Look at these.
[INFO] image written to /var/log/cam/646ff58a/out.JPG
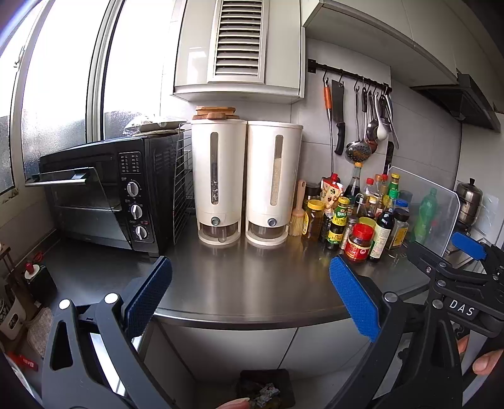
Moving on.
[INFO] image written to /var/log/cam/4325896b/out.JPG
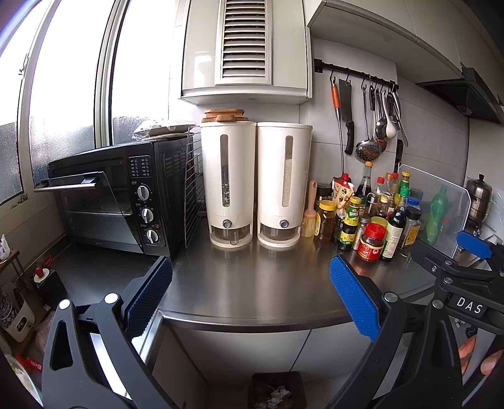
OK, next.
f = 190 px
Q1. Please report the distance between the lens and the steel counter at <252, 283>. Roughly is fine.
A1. Looks like 47 centimetres.

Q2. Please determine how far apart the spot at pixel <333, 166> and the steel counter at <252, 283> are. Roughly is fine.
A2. Estimated: 53 centimetres.

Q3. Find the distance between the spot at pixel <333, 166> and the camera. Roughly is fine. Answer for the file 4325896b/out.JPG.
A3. Its depth is about 71 centimetres.

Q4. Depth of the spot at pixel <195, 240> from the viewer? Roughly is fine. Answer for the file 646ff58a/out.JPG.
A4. I'd say 64 centimetres.

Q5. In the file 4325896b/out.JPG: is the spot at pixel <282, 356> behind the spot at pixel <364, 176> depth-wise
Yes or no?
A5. No.

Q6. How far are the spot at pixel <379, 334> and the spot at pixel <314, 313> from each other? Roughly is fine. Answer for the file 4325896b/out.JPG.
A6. It comes to 39 centimetres.

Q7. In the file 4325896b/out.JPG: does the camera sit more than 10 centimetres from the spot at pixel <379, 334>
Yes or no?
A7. No.

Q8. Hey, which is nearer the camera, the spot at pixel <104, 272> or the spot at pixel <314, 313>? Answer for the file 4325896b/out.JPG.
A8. Going with the spot at pixel <314, 313>.

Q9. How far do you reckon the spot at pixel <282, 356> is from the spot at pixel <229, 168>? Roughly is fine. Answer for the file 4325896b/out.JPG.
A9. 61 centimetres

